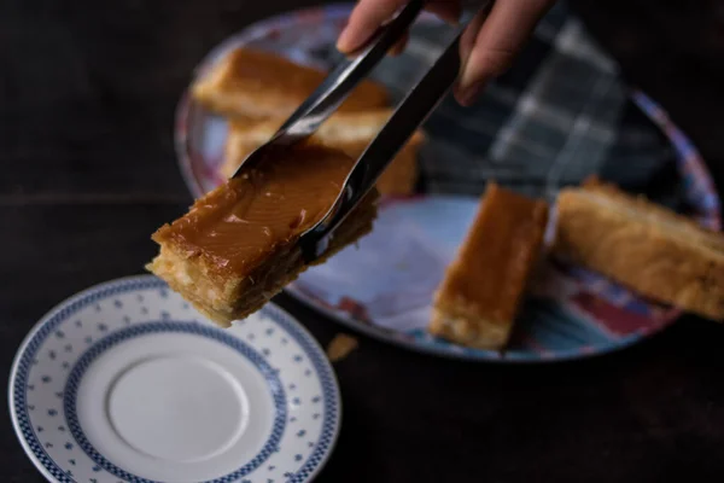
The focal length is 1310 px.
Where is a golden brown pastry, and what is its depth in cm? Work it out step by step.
Position in the image: (256, 231)
Opposite edges: (174, 289), (352, 161)
Apparent size = √((352 − 174)² + (289 − 161)²) = 219 px
True size ≈ 8.3 cm
Distance = focal length × true size ÷ apparent size = 1310 × 8.3 ÷ 219 = 49.6 cm
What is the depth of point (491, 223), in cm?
64.5
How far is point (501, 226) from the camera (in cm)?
64.5
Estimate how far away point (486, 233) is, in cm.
64.0
